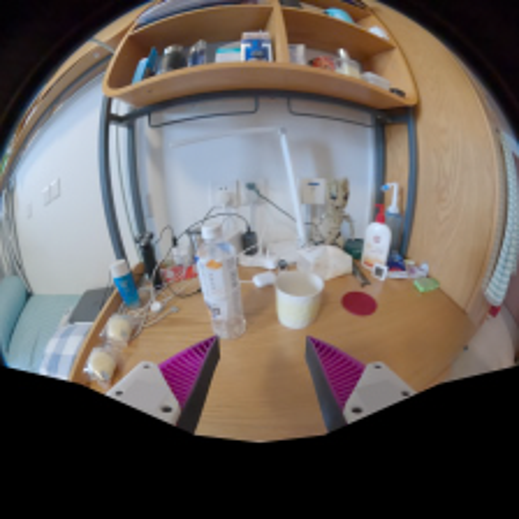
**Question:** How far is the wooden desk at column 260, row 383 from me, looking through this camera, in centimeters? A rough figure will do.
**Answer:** 29 centimeters.

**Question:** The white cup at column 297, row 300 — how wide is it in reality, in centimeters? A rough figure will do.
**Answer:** 9 centimeters.

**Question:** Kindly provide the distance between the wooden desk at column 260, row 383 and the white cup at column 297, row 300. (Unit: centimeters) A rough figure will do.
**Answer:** 17 centimeters.

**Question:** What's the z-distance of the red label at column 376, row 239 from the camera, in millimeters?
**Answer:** 542 millimeters.

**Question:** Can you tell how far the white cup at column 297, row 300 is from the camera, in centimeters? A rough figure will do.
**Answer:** 36 centimeters.

